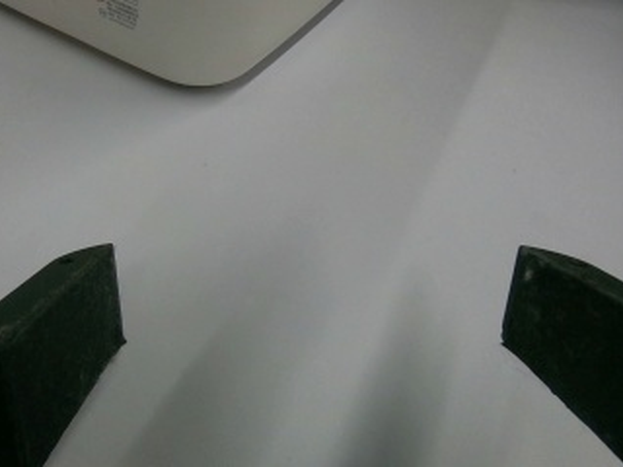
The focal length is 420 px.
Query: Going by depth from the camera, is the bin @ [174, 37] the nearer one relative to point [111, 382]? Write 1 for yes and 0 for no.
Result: 0
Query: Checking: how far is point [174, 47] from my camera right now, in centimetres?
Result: 16.8
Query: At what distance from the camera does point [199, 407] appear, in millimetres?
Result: 114
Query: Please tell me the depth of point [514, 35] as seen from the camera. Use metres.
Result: 0.275
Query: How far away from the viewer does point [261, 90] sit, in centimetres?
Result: 20.0
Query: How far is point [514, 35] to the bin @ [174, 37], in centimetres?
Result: 21.7
